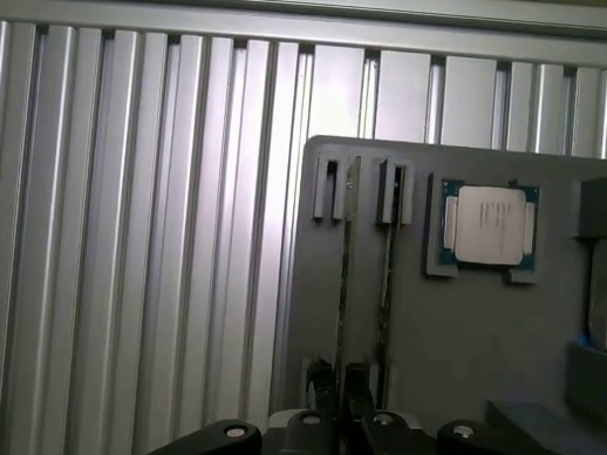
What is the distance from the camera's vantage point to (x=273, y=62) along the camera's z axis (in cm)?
28.1

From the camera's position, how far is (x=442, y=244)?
25.5 centimetres

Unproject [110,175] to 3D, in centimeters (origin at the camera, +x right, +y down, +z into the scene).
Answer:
(-11.5, -3.1, 27.4)

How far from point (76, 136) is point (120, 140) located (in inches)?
1.05

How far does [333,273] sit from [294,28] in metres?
0.15

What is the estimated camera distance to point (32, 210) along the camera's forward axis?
0.27 m

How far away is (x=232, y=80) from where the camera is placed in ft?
0.92

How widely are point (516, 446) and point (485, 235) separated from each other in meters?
0.17

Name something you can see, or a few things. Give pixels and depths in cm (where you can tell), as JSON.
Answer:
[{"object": "square processor chip", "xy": [490, 224], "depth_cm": 25.3}, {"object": "ram", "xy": [343, 277]}]

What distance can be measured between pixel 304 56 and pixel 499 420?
236 millimetres

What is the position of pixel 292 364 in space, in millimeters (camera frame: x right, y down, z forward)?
(-6, 78, 262)

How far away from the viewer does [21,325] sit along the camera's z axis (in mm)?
268

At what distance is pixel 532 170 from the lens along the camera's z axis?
0.881ft

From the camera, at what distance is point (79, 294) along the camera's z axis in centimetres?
27.1

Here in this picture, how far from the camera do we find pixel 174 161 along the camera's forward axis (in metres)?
0.28
